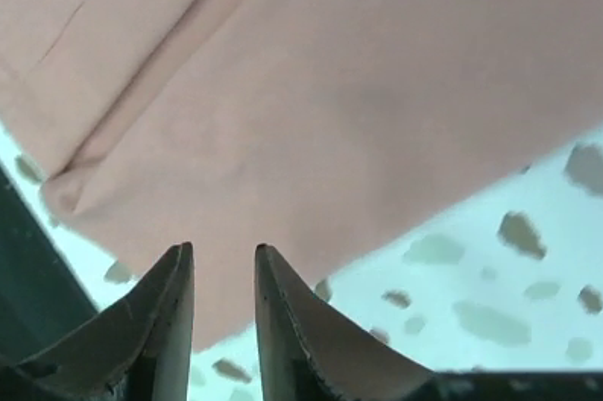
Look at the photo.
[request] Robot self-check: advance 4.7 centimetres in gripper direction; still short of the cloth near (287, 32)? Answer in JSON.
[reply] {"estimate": true}
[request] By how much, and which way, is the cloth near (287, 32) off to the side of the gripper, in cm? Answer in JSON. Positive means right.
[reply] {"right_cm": 2.1}
